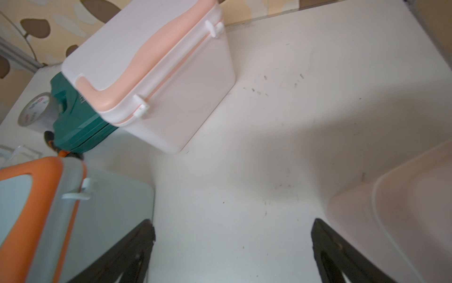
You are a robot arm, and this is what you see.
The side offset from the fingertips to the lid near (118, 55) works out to 0.150 metres left.
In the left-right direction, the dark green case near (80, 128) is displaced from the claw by 0.306 metres left.
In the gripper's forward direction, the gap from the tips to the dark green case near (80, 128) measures 0.232 metres.
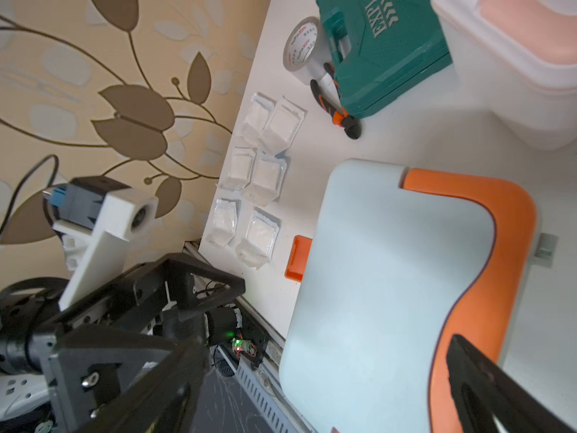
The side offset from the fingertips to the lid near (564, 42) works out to 0.139 metres right.
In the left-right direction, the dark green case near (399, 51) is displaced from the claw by 0.095 metres right.
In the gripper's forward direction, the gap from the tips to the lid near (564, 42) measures 0.104 metres.
